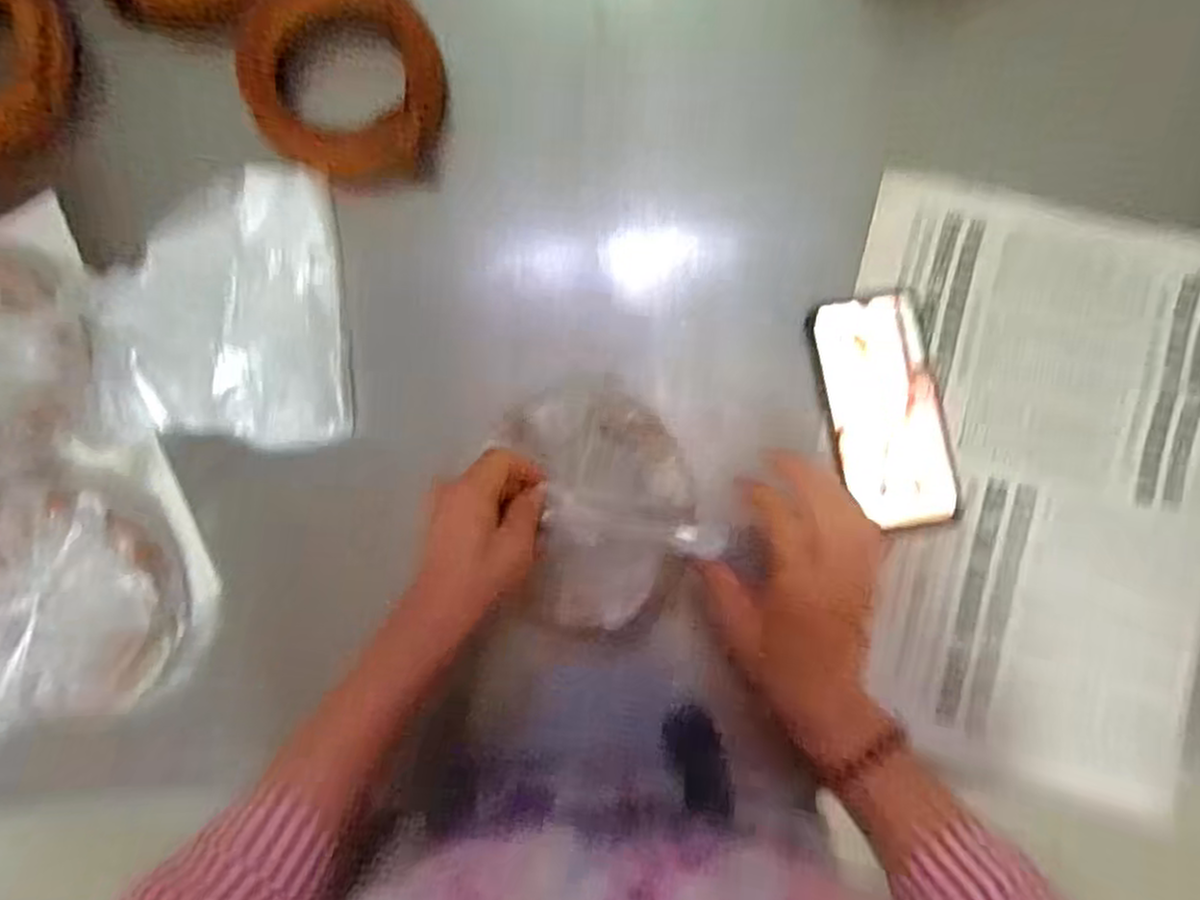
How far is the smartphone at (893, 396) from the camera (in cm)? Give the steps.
Edges: (858, 296), (911, 529)
True size parallel to the image plane ≈ 16.6 cm
Apparent size = sqrt((911 - 858)^2 + (529 - 296)^2) = 239 px
Focal length ≈ 750 px
Depth = focal length * true size / apparent size = 750 * 16.6 / 239 = 52.1 cm
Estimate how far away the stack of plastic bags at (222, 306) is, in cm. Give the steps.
Edges: (253, 162), (253, 448)
True size parallel to the image plane ≈ 21.4 cm
Apparent size = 448 - 162 = 286 px
Depth = focal length * true size / apparent size = 750 * 21.4 / 286 = 56.1 cm
